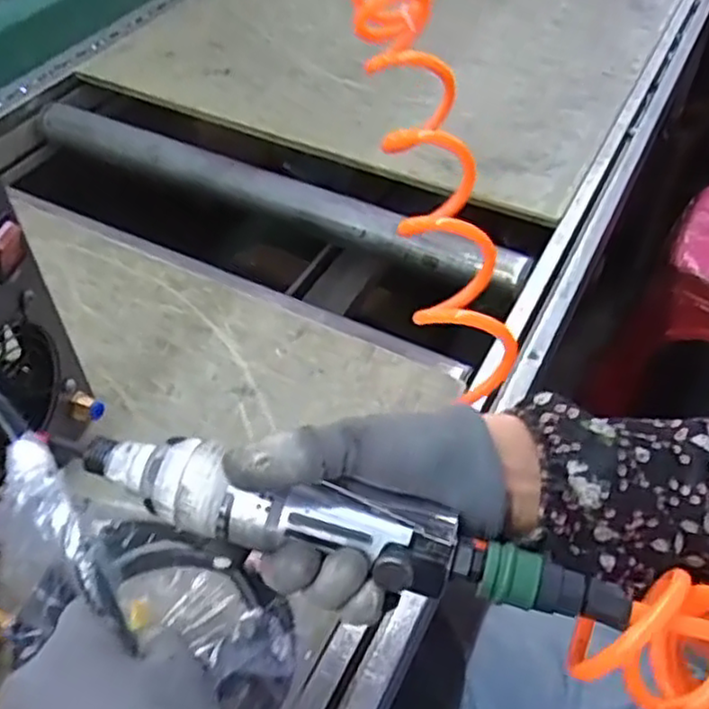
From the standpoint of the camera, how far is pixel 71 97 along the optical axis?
845 millimetres

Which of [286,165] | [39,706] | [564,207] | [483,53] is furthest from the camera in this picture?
[483,53]

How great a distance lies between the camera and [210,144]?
78.7 cm

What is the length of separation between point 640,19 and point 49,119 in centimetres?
74.9

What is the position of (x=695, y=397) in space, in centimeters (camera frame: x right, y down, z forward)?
(89.8, 11.2, 189.5)

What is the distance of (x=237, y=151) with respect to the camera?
77.6 centimetres

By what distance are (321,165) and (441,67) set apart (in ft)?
0.993

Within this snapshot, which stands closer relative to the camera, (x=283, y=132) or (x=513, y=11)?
(x=283, y=132)

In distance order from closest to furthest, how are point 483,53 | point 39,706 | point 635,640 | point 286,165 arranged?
point 39,706 → point 635,640 → point 286,165 → point 483,53

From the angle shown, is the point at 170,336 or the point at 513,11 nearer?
the point at 170,336

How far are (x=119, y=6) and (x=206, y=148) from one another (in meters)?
0.437

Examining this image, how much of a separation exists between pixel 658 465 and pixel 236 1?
34.76 inches

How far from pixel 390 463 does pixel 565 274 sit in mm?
380

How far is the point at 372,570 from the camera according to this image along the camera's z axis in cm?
31.0

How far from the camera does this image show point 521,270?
663 mm

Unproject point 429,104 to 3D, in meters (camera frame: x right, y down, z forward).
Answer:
(0.082, -0.272, 0.784)

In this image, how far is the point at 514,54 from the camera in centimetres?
88.1

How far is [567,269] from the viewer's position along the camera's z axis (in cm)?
64.1

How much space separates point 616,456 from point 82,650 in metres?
0.241

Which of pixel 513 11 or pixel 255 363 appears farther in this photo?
pixel 513 11

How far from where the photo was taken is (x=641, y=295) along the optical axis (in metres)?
1.600

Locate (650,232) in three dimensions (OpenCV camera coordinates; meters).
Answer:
(0.635, -0.261, 1.543)

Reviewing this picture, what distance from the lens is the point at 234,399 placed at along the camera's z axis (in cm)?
53.8
